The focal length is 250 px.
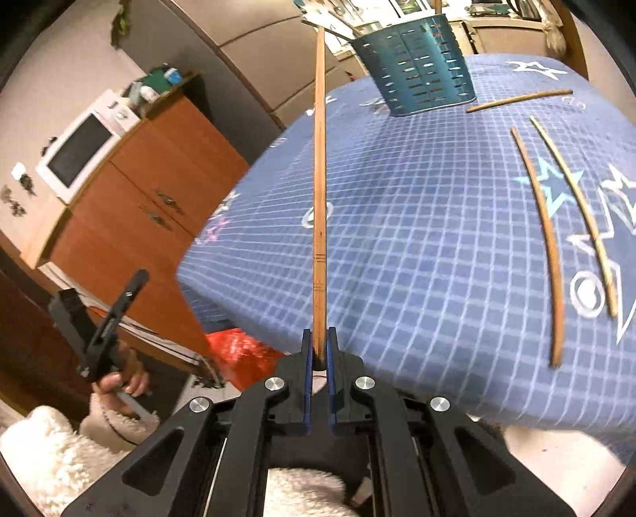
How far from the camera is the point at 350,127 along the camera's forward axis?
0.36 m

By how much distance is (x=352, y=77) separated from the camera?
4.160 ft

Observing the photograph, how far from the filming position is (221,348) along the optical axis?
33.43 inches

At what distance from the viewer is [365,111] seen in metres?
0.38

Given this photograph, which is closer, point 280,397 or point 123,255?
point 280,397

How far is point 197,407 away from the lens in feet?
0.20

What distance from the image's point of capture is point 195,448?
0.149 ft

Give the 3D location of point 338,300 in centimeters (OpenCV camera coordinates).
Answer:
(1.6, 2.2, 18.1)

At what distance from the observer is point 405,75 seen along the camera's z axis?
0.781 ft

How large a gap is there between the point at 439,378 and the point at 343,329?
0.07 meters

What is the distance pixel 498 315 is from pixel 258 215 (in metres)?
0.32

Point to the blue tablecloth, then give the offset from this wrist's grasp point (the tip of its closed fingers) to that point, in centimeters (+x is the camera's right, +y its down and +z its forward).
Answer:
(417, 239), offset (7.4, -6.0, 4.2)

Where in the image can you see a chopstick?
(318, 179)

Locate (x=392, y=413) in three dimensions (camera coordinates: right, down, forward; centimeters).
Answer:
(2.2, 4.2, 6.1)

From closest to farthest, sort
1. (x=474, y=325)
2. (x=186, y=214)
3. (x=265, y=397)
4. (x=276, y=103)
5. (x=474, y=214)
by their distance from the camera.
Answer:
(x=265, y=397) → (x=474, y=325) → (x=474, y=214) → (x=276, y=103) → (x=186, y=214)

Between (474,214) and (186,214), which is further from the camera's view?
(186,214)

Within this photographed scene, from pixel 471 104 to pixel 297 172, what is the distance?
0.29 meters

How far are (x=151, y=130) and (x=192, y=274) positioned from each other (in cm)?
73.1

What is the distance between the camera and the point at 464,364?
0.11 m
